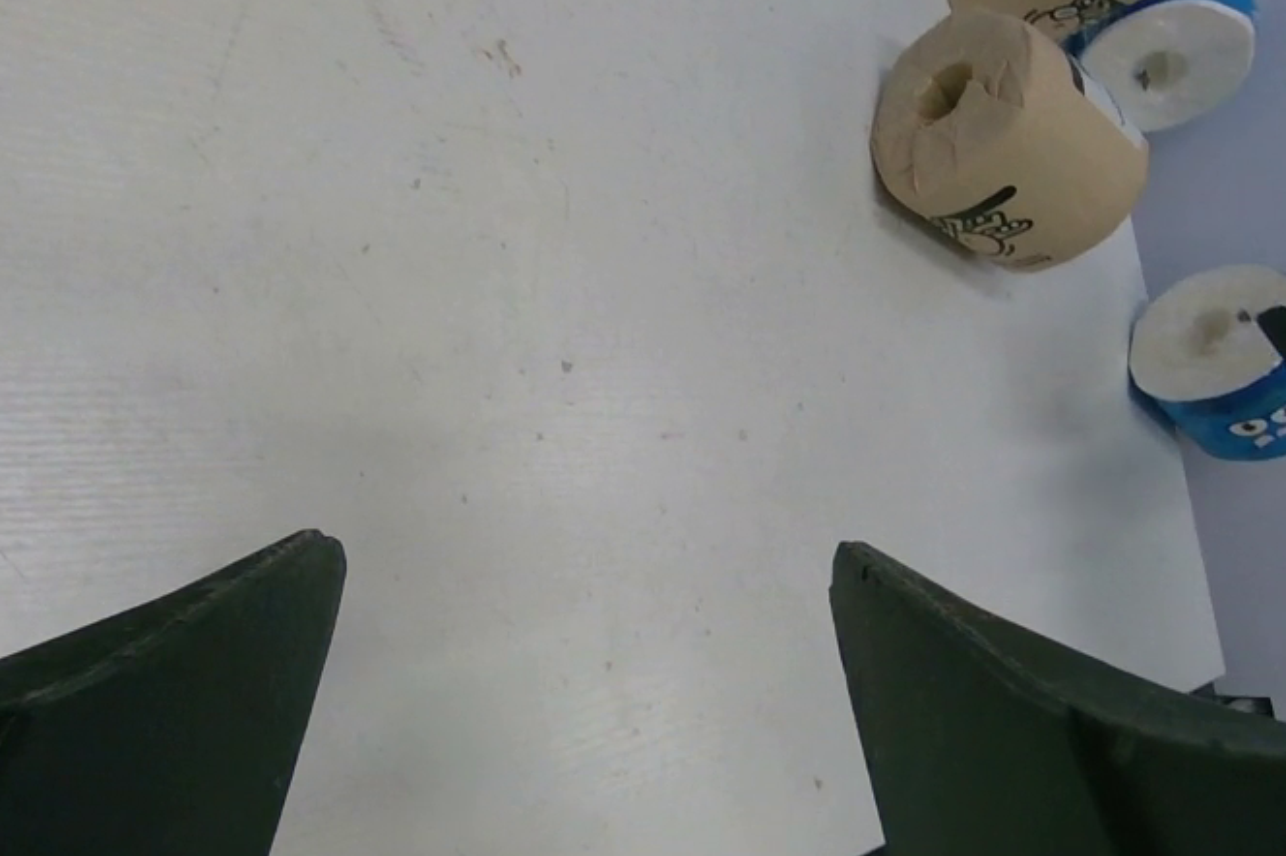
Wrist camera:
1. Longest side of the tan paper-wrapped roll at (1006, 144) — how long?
about 15.1 cm
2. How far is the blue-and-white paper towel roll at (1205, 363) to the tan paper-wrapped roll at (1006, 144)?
about 28.9 cm
